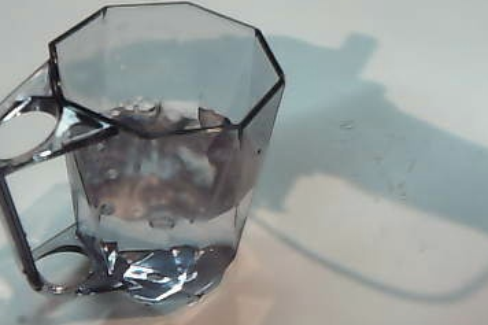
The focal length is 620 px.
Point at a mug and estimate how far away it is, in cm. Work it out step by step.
Location: (161, 93)
Endpoints: (76, 292), (163, 3)
Size in pixels = sqrt((163 - 76)**2 + (292 - 3)**2) = 302 px
Physical size ~ 12.1 cm
Distance = focal length * physical size / size in pixels = 620 * 12.1 / 302 = 24.8 cm
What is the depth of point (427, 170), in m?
0.339
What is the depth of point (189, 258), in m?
0.246
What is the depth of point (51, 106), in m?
0.195
